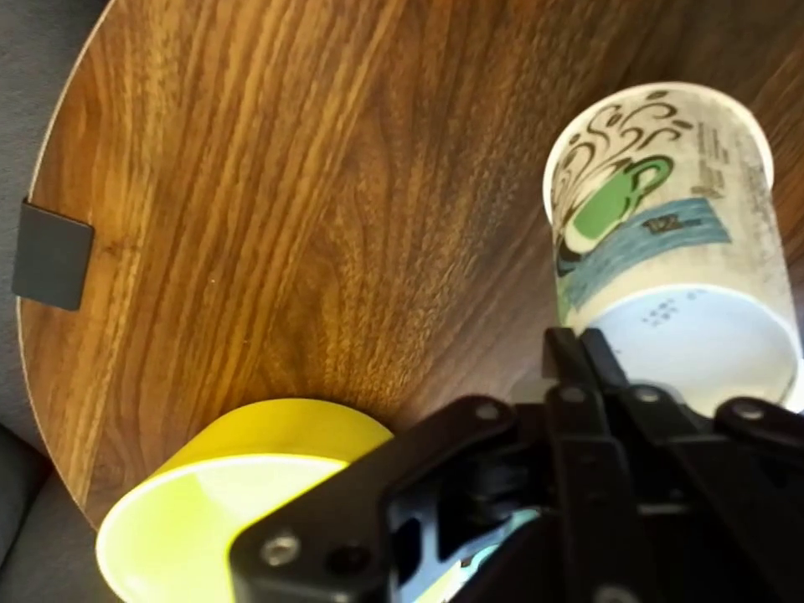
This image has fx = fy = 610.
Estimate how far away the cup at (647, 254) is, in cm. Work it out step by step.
Real size ≈ 6.4 cm
Edge pixels: (555, 269), (779, 234)
Size in the image = √((779 - 555)² + (269 - 234)²) = 227 px
Depth = focal length · real size / size in the image = 610 · 6.4 / 227 = 17.2 cm
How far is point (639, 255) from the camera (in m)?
0.163
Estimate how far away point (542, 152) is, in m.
0.256
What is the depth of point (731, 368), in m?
0.168
